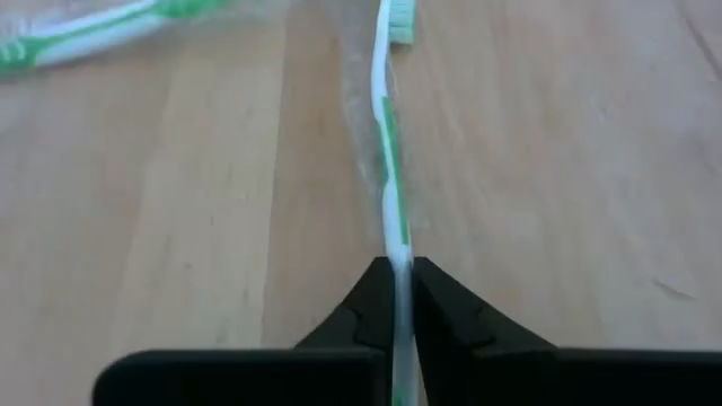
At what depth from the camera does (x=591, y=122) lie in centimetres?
14.4

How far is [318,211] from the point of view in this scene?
4.97 inches

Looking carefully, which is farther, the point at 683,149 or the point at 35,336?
the point at 683,149

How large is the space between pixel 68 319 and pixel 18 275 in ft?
0.079

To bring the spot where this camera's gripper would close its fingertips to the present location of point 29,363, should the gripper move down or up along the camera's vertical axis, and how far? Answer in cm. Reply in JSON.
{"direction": "down", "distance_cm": 2.6}

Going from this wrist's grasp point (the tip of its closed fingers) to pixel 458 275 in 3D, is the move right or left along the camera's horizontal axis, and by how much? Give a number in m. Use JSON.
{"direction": "right", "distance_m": 0.020}

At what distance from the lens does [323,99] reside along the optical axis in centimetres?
14.7

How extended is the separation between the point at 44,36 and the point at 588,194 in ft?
0.740

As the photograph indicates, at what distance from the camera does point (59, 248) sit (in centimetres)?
11.9

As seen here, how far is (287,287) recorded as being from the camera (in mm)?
115

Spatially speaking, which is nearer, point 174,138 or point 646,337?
point 646,337

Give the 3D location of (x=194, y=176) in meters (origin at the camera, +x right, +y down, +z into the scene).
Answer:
(-0.061, -0.011, 0.131)

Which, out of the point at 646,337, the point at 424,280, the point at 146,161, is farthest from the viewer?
the point at 146,161

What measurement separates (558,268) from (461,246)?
3.2 cm

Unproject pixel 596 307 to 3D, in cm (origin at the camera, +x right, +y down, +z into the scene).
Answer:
(7.2, 3.1, 11.3)

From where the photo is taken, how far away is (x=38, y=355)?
105 mm

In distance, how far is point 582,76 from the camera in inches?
6.05

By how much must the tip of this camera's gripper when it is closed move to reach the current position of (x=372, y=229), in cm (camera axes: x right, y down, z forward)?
(-0.7, -1.1, 1.4)

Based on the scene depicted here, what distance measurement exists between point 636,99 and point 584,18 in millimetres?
50

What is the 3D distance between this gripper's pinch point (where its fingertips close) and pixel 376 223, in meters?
0.021

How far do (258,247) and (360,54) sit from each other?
0.308ft

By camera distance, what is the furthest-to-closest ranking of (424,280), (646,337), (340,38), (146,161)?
(340,38) → (146,161) → (646,337) → (424,280)

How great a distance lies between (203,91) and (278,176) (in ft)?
0.172

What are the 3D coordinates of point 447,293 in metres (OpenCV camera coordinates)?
(0.018, 0.019, 0.079)

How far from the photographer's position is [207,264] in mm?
117

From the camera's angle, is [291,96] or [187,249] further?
[291,96]

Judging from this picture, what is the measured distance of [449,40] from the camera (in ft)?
0.532
